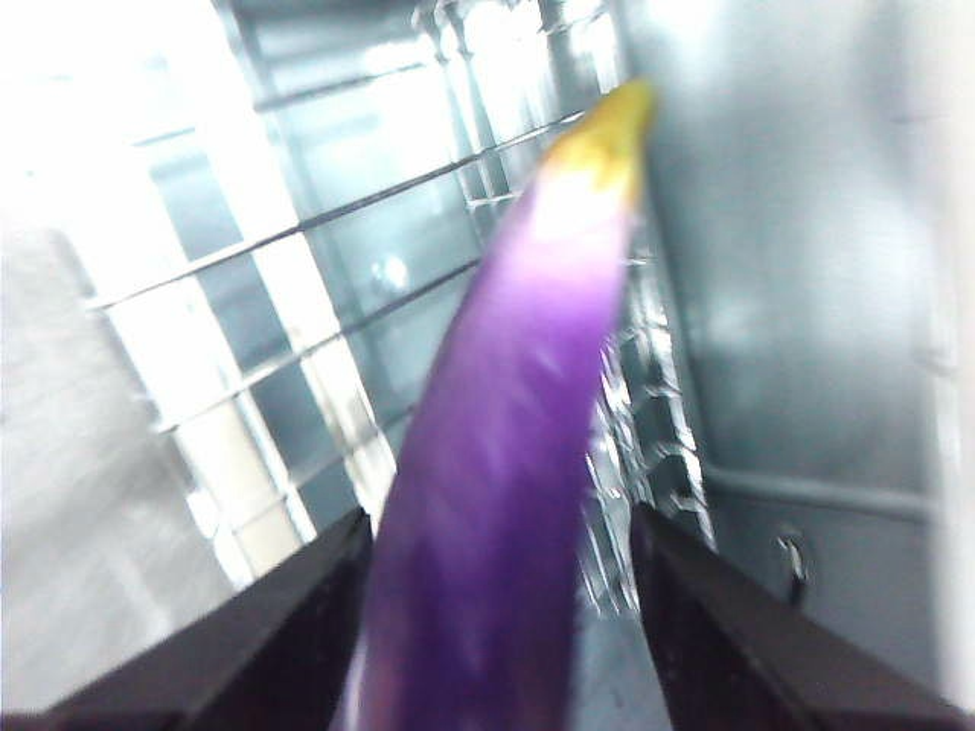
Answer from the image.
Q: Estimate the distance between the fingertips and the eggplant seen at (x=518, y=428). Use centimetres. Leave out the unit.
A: 2.4
